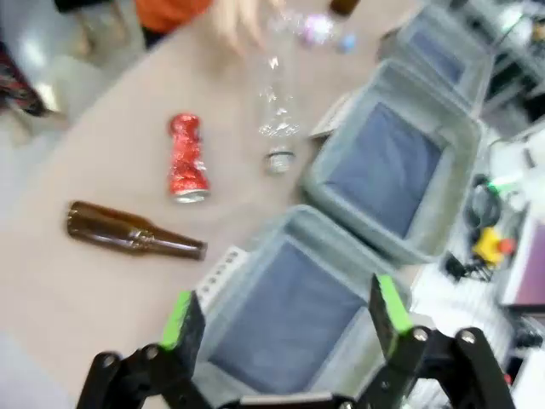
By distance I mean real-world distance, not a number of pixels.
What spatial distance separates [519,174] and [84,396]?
3.084 feet

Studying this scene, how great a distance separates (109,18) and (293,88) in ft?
5.332

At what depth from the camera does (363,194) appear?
48.2 cm

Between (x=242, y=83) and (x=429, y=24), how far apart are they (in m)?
0.550

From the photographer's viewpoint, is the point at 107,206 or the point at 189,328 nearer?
the point at 189,328

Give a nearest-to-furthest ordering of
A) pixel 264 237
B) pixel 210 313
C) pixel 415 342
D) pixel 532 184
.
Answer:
pixel 415 342 < pixel 210 313 < pixel 264 237 < pixel 532 184

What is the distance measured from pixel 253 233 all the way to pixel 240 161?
0.110 metres

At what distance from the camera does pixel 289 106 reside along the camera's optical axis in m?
0.497

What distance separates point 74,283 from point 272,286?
0.287 m

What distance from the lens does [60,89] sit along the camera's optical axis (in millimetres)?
1257

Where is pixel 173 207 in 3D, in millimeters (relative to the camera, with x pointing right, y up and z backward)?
(-141, 3, -420)

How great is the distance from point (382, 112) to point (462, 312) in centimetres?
52.8

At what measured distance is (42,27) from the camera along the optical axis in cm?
123.6

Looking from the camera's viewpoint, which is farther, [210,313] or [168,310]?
[168,310]

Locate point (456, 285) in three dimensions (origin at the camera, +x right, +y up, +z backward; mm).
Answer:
(454, -187, -652)

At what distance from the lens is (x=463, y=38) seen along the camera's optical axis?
597 millimetres

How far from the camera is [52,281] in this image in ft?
1.172

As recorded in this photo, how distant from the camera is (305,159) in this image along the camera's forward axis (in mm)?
480

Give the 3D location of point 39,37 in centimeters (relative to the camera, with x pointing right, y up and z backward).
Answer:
(-138.7, 102.3, -123.4)

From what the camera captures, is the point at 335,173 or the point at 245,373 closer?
the point at 245,373

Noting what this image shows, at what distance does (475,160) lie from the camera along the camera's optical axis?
1.398 feet

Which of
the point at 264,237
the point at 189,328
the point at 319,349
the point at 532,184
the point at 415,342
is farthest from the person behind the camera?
the point at 532,184

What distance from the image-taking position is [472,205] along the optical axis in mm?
697
